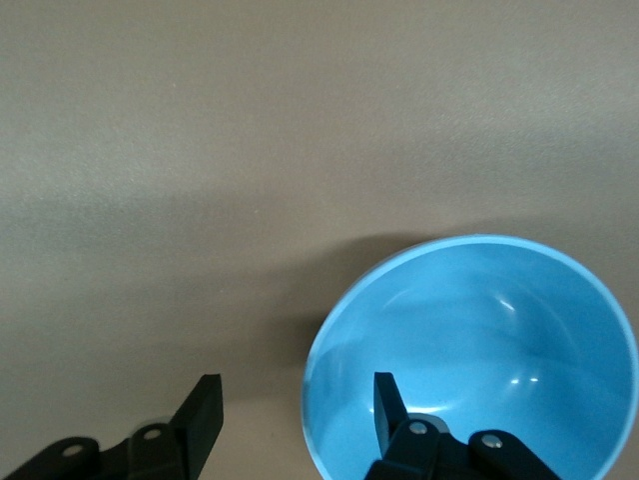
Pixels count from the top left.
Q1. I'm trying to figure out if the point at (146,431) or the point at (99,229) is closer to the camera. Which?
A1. It's the point at (146,431).

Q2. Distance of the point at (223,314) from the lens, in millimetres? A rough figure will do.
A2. I'd estimate 201 mm.

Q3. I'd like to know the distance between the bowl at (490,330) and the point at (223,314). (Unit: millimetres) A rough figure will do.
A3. The distance is about 136 mm.

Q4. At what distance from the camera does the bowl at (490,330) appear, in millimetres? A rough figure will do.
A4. Somewhere near 192 mm.

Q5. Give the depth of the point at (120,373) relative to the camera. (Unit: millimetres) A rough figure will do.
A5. 206 mm, roughly.

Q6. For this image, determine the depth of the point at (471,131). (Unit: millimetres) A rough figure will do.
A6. 187 mm.

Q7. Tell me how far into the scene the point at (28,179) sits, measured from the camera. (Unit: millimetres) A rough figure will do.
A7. Roughly 187 mm from the viewpoint.

